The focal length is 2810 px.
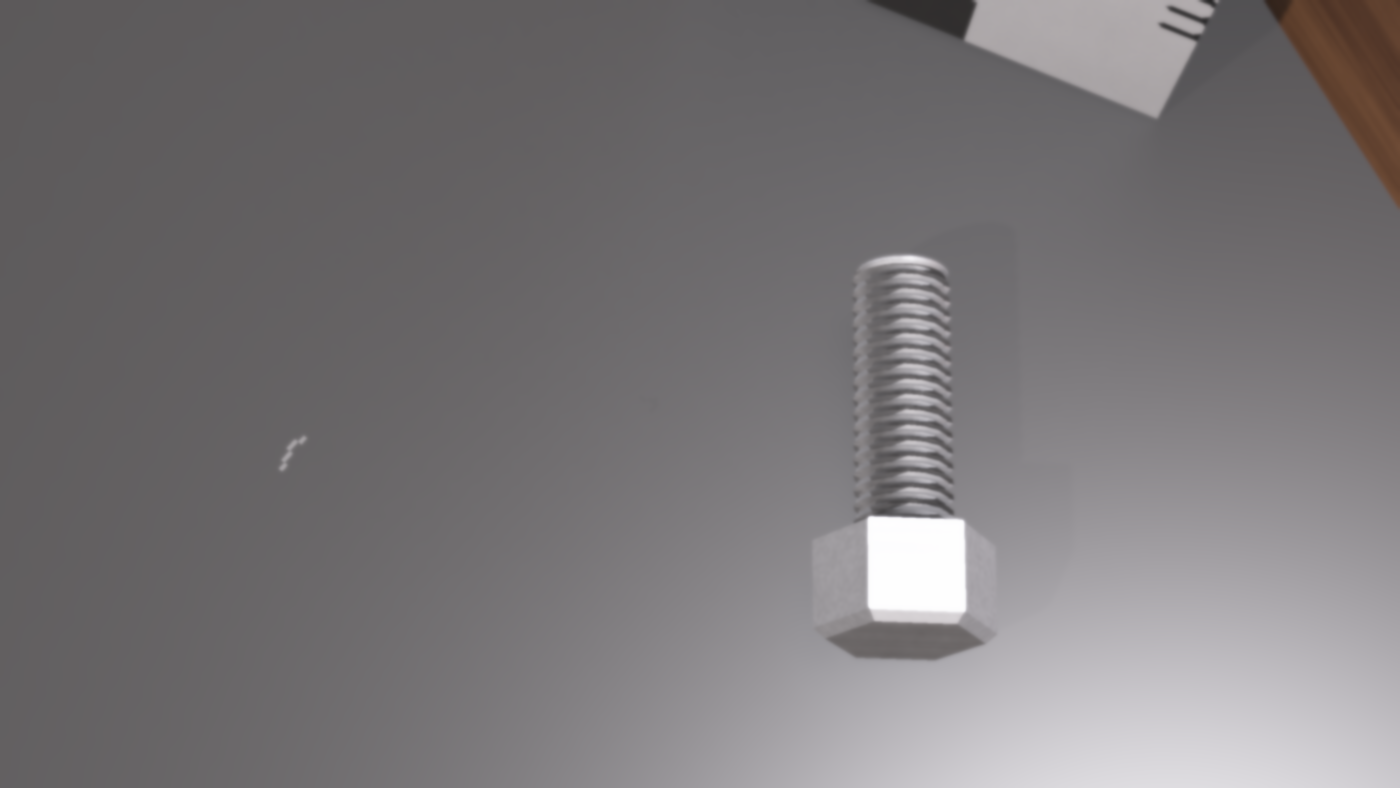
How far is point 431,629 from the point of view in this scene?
1.450 ft

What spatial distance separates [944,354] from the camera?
446 millimetres

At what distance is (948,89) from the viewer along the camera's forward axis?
1.579 feet

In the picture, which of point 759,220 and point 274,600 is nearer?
point 274,600

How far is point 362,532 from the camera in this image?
446 mm

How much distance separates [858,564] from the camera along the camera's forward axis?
1.401 ft

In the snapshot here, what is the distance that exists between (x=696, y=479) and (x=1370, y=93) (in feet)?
0.431

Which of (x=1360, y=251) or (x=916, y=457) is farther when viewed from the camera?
(x=1360, y=251)

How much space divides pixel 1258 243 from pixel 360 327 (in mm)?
152

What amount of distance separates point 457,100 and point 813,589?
0.106 m

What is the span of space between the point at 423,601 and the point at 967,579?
0.282 feet

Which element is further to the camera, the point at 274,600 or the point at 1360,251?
the point at 1360,251

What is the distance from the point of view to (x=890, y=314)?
447 millimetres

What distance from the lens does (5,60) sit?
470 mm

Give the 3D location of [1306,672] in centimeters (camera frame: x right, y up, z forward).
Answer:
(9.7, -4.5, 45.0)

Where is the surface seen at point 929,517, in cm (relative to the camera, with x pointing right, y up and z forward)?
(3.5, -1.9, 43.4)

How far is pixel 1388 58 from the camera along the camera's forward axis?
461 millimetres
